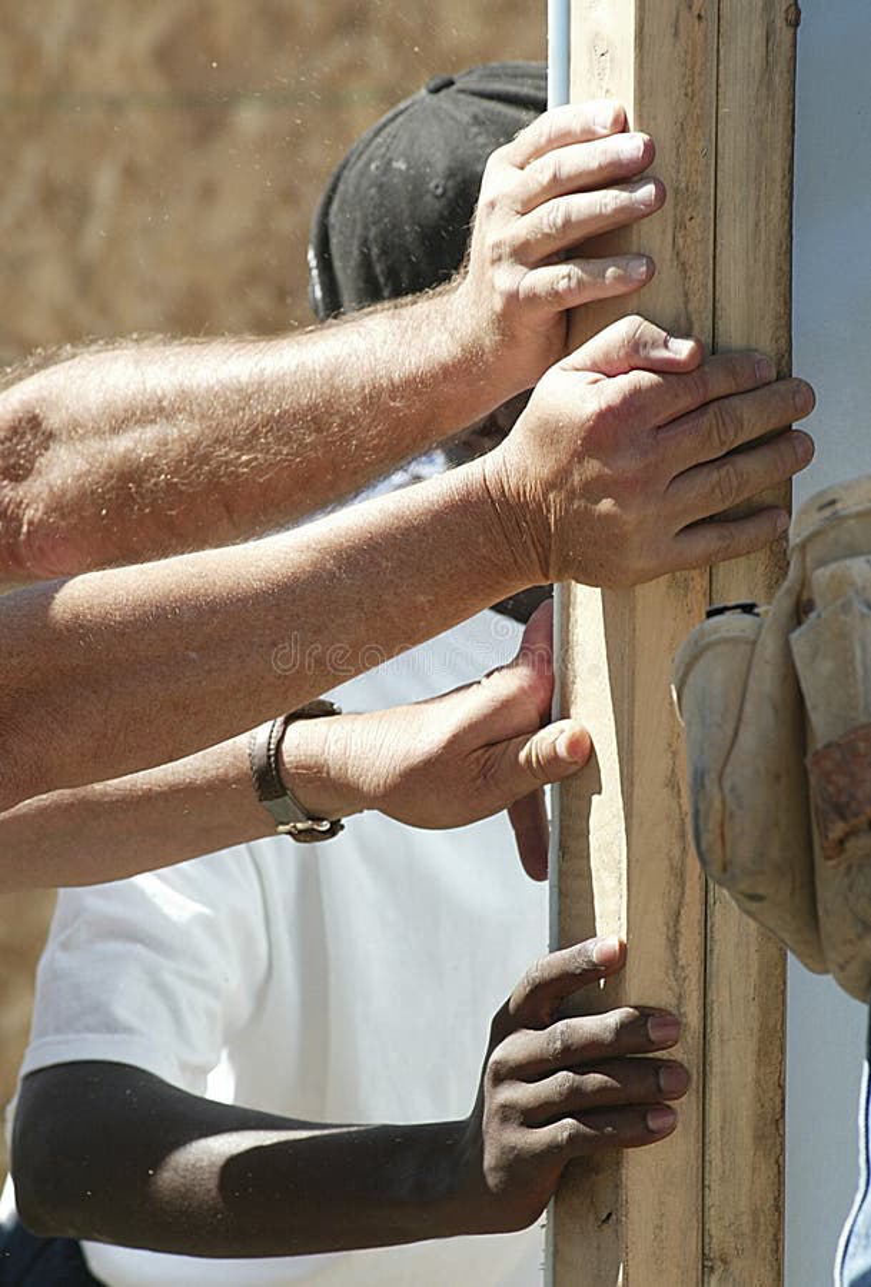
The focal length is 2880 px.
Q1. So how far away from us is the black baseball cap in this picture? (Unit: meters)
A1. 1.77 m

